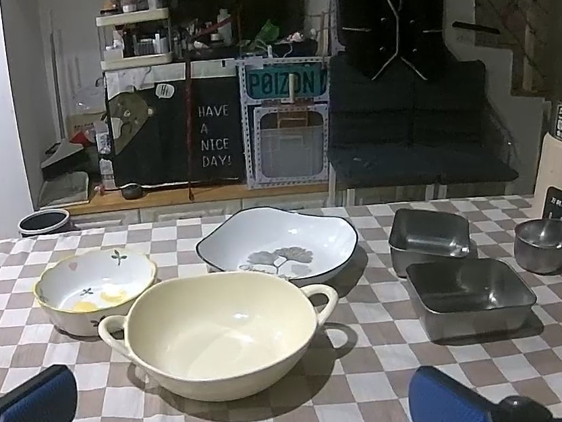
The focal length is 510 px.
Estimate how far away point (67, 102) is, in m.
2.47
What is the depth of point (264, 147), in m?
2.22
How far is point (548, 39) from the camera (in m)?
2.14
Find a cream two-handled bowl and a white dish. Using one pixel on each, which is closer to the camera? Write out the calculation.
Cream two-handled bowl: at (219, 337), depth ≈ 52.4 cm
White dish: at (302, 248), depth ≈ 68.4 cm
Depths: 52.4 < 68.4
Answer: cream two-handled bowl
